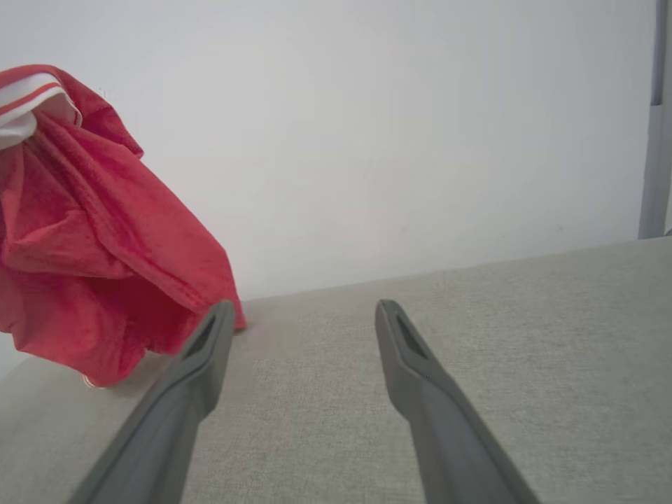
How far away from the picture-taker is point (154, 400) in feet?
0.227

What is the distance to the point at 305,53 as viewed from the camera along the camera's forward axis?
1.480ft

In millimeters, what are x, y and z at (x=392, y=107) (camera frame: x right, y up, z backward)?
(75, 194, -474)

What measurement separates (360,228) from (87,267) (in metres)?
0.391

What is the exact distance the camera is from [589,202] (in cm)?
50.4

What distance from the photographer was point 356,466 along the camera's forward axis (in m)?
0.215

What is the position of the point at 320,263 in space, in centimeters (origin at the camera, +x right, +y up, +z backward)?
(-2.8, -2.0, -59.3)

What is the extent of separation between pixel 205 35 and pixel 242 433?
1.596 feet

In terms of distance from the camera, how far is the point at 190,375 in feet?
0.255

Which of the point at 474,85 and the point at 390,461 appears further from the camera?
the point at 474,85

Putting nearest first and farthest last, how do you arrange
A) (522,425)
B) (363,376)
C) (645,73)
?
(522,425) → (363,376) → (645,73)

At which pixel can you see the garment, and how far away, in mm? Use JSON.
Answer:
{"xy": [80, 232], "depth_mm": 234}

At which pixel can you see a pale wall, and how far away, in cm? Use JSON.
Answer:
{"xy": [374, 104], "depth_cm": 47.4}

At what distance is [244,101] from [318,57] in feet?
0.392

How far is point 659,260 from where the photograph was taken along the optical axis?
12.88 inches

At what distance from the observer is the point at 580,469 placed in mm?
189

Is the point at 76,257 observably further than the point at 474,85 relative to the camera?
No

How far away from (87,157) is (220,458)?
0.242 metres

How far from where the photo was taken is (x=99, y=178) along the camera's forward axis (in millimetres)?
241
